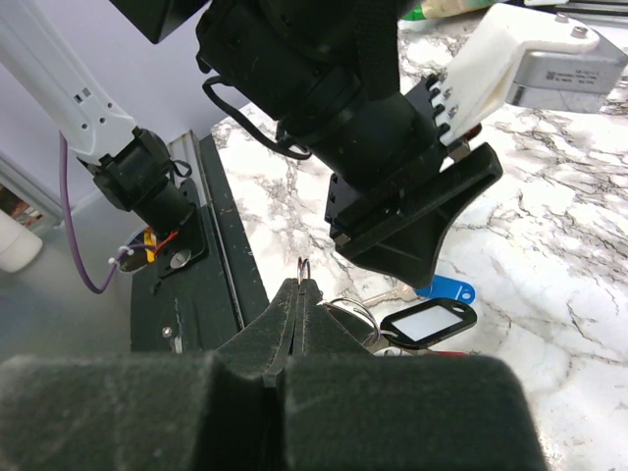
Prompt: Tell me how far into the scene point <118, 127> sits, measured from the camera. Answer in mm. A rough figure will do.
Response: The depth is 417 mm.

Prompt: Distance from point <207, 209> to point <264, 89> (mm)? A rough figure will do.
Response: The distance is about 387 mm.

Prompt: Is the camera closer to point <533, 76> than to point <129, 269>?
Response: Yes.

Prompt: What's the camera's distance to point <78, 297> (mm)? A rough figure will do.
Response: 530 mm.

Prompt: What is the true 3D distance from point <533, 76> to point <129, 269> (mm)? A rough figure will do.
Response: approx 513 mm

